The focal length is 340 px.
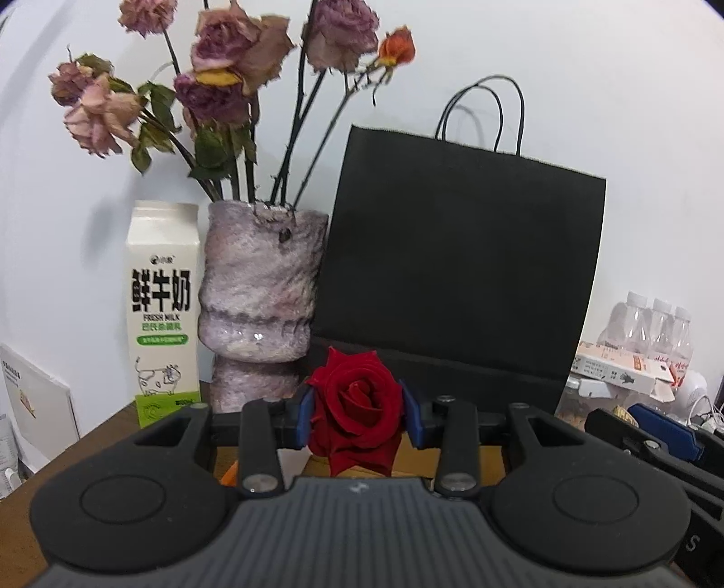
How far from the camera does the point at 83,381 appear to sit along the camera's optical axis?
500mm

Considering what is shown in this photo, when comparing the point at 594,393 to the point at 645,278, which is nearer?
the point at 594,393

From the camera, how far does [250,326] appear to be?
0.299m

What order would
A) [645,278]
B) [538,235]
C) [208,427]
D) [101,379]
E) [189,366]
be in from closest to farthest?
[208,427] → [538,235] → [189,366] → [645,278] → [101,379]

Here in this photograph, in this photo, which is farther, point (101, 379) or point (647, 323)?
point (101, 379)

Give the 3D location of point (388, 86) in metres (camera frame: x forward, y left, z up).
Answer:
(0.359, -0.035, 0.270)

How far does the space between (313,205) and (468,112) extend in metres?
0.228

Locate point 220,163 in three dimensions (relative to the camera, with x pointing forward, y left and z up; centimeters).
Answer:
(28.4, 13.4, 13.2)

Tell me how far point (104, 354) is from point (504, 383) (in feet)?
2.058

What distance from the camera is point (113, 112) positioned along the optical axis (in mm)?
183

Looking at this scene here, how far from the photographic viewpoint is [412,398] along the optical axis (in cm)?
12.1

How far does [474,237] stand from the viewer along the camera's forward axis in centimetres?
27.9

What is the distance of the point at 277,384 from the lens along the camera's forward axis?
13.12 inches

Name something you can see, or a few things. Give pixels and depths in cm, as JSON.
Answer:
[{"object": "milk carton", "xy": [163, 311], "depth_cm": 27.4}]

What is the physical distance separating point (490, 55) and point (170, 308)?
1.586 ft

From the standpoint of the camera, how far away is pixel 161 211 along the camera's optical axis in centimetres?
27.8

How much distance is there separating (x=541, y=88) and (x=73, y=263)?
81.0cm

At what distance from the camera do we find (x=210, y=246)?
0.966 feet
